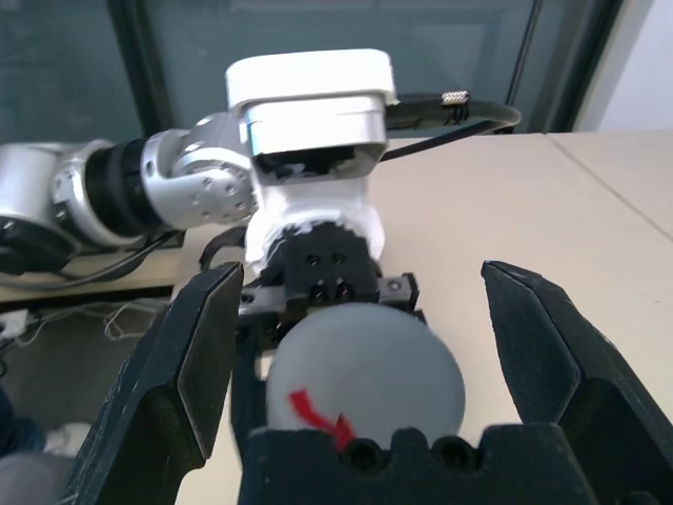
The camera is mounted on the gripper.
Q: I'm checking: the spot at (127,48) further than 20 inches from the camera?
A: Yes.
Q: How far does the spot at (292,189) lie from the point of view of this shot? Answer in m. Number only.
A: 0.194
